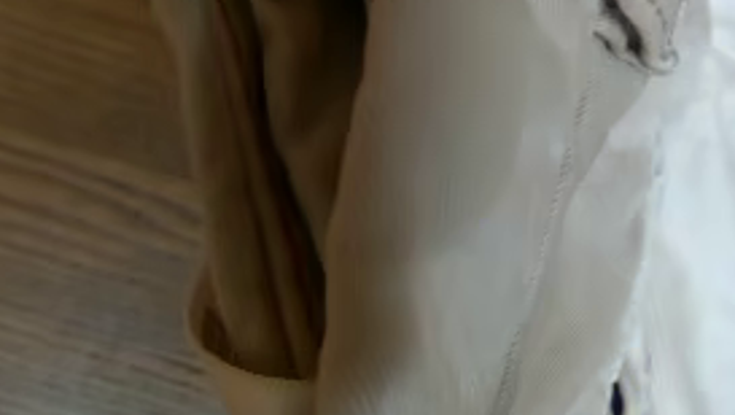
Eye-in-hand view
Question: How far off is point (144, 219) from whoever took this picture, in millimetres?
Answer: 259

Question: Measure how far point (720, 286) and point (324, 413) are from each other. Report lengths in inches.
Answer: 8.9

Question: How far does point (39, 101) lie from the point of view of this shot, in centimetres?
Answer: 24.7

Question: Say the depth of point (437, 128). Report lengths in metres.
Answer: 0.087

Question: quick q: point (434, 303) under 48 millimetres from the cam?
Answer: no

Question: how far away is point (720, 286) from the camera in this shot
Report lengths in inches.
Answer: 10.7

